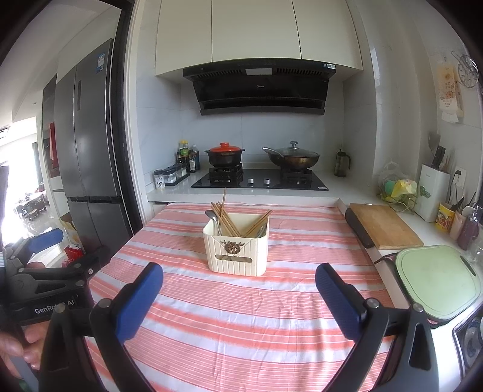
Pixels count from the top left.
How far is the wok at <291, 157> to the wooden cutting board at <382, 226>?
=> about 59.5 cm
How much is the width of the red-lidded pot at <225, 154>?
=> about 20.5 cm
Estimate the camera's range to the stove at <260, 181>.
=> about 105.4 cm
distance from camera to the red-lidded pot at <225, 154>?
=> about 106.2 cm
